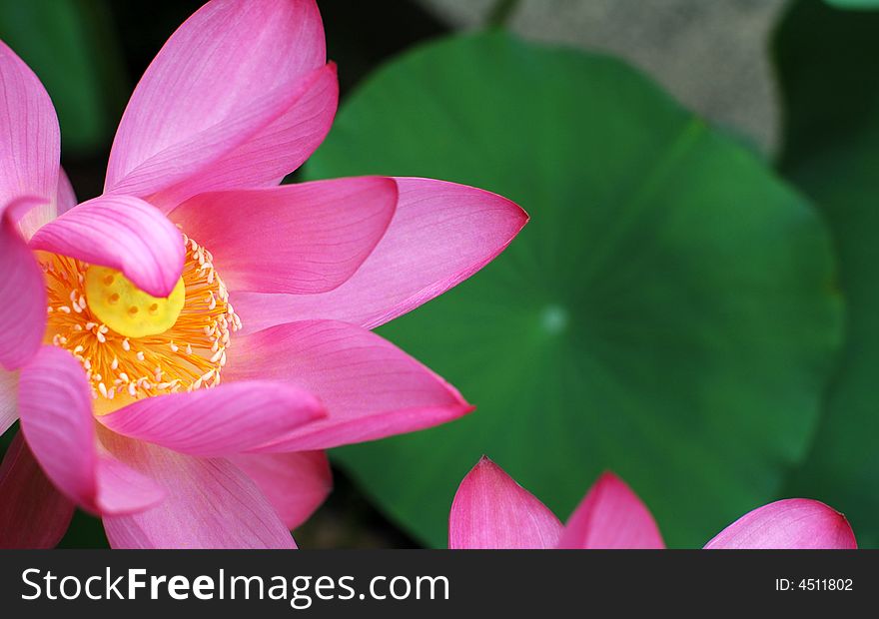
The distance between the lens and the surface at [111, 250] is thirty-three centimetres.
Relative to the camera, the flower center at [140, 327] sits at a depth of thirty-eight centimetres.
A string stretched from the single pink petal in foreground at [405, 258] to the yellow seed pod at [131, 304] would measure seven centimetres.
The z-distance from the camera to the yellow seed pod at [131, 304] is thirty-seven centimetres.
